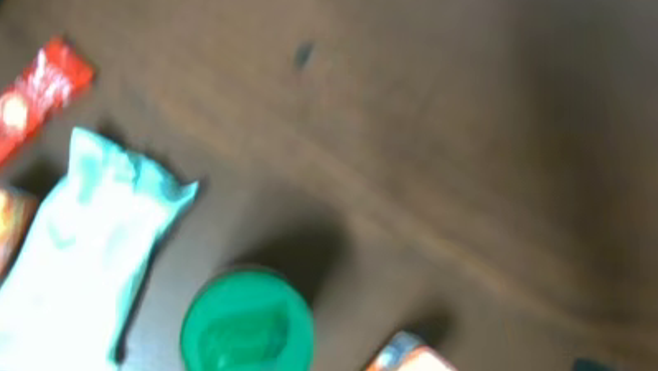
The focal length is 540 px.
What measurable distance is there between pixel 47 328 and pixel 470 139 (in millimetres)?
291

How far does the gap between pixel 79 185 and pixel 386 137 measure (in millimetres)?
194

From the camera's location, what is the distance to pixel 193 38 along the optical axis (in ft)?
1.133

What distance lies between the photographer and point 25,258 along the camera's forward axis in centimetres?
29.7

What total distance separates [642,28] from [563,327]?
8.34 inches

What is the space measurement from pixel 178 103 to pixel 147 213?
7.8 centimetres

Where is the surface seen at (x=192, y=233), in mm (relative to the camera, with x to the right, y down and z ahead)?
(-87, 30, 333)

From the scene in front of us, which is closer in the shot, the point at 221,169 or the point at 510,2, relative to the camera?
the point at 221,169

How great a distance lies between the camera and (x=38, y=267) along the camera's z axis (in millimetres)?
296

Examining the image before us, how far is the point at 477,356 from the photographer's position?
353 millimetres

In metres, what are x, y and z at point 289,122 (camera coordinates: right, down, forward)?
(-0.026, -0.040, 0.349)

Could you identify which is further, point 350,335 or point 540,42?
point 540,42

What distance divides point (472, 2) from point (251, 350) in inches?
10.70

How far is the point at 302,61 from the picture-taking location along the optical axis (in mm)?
354

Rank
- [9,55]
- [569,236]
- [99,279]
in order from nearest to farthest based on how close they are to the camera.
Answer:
[99,279]
[9,55]
[569,236]

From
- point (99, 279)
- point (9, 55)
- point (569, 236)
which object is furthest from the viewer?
point (569, 236)

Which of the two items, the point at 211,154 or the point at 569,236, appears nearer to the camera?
the point at 211,154

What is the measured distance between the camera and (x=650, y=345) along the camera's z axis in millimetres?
371

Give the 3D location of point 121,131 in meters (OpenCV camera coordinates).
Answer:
(-0.133, -0.035, 0.333)

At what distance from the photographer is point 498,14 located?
0.377 meters

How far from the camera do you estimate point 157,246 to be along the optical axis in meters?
0.329

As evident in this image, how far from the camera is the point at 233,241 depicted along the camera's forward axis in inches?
13.25

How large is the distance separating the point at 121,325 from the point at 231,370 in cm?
9.9
